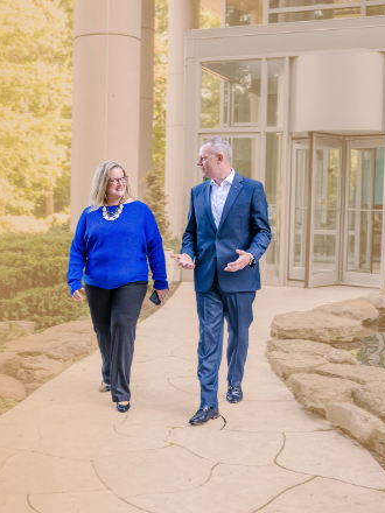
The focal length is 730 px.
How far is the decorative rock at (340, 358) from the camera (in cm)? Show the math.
Edge pixels: (324, 357), (357, 360)
True size ≈ 29.7 cm
Apparent size = sqrt((357 - 324)^2 + (360 - 357)^2) = 33 px
Distance from the camera = focal length * true size / apparent size = 730 * 29.7 / 33 = 657.0 cm
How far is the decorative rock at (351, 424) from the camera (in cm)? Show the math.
Edge pixels: (328, 403), (372, 433)
True size ≈ 34.5 cm
Apparent size = sqrt((372 - 328)^2 + (433 - 403)^2) = 53 px
Distance from the camera = focal length * true size / apparent size = 730 * 34.5 / 53 = 475.2 cm
